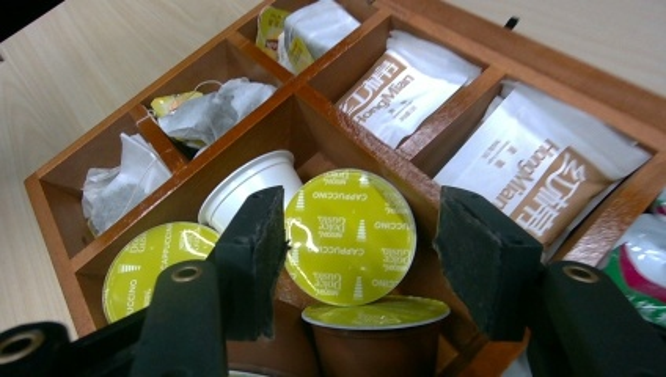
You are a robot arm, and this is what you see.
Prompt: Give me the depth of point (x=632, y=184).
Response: 10.8 cm from the camera.

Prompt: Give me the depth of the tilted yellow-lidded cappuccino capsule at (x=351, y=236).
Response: 12.9 cm from the camera.

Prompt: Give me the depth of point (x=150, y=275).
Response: 13.9 cm from the camera.

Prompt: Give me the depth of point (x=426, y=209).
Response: 12.5 cm from the camera.

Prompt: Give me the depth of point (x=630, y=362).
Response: 4.5 cm from the camera.

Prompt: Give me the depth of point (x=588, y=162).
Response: 12.4 cm from the camera.

